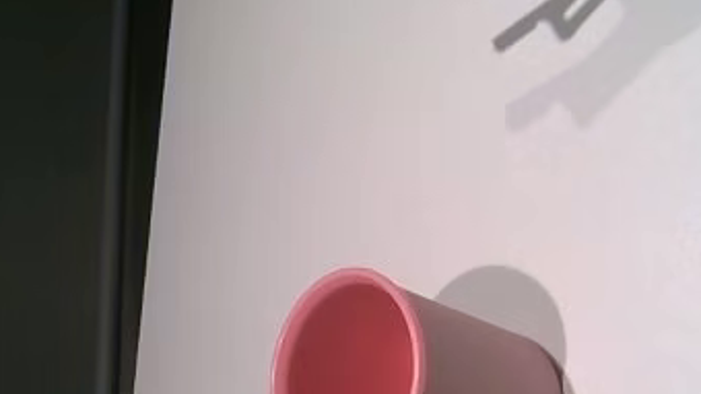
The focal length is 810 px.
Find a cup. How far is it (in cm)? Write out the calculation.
Position in the image: (394, 384)
Endpoints: (273, 375), (559, 375)
Apparent size = 559 - 273 = 286 px
Real size ~ 9.9 cm
Distance from the camera = focal length * real size / apparent size = 810 * 9.9 / 286 = 28.0 cm
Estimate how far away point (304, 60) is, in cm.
44.7
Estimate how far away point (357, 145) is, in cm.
39.5
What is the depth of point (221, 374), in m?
0.448
